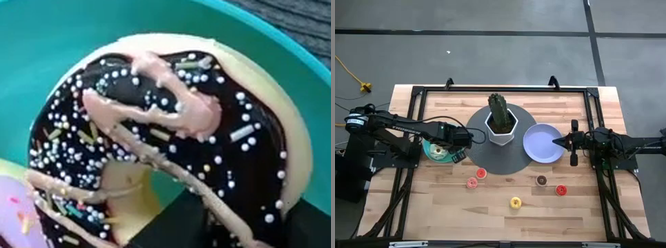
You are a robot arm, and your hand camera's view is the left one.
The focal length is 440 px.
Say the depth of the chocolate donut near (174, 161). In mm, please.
94 mm.
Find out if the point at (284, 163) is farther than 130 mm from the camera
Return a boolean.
False
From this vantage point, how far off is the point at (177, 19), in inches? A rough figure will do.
5 in.
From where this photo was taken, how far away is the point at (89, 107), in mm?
100 mm.
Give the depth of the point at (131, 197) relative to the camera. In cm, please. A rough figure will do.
11 cm.
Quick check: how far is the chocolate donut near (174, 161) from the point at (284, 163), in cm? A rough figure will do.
2 cm.
